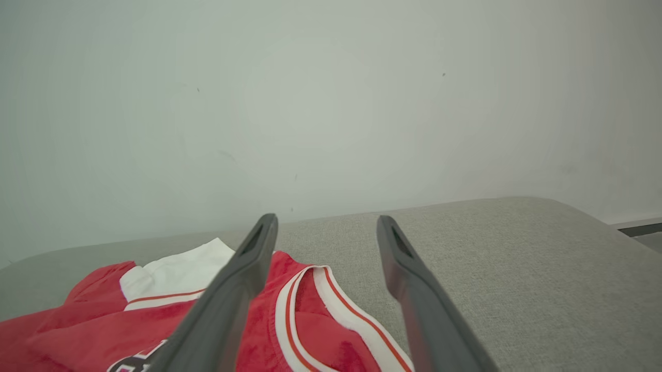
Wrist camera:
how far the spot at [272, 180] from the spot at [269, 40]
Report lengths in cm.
~30.5 centimetres
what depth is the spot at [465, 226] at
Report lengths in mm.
It's about 334 millimetres away.
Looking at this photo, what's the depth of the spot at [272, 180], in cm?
62.7 centimetres.
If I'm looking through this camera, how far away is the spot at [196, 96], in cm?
Roughly 54.8 centimetres from the viewpoint.
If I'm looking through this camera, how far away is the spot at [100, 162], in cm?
I'd estimate 62.0 centimetres.
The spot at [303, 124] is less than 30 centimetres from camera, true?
no
